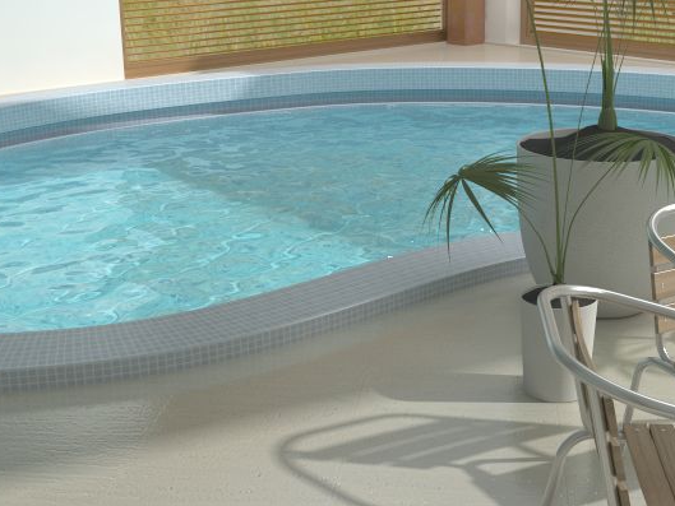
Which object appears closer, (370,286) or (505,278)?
(370,286)

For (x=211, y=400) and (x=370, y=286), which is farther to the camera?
(x=370, y=286)

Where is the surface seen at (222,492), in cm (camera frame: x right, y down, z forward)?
(-31, 66, 313)

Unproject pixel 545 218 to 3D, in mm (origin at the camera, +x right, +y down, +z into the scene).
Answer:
(772, -128, 4189)

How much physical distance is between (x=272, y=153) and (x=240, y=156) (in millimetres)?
244

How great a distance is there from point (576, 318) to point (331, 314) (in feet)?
6.12

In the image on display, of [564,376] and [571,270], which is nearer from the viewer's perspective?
[564,376]

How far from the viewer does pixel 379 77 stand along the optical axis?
10413 millimetres

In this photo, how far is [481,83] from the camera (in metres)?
10.3

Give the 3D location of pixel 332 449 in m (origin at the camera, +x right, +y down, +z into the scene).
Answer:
(-0.01, 0.58, 3.35)

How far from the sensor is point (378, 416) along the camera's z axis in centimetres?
356

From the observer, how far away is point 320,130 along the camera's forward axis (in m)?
9.34

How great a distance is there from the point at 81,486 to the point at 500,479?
117 centimetres

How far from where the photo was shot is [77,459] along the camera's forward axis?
3.34 metres

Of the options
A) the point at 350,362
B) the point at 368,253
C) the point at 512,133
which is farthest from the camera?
the point at 512,133

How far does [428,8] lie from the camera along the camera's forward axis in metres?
17.5

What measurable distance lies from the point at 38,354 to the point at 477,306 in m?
1.69

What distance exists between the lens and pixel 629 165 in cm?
400

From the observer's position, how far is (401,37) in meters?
12.5

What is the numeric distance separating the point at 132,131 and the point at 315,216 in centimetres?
321

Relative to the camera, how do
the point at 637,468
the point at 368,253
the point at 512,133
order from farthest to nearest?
the point at 512,133
the point at 368,253
the point at 637,468

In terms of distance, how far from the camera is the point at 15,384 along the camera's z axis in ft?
12.5

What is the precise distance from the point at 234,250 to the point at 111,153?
2849 millimetres
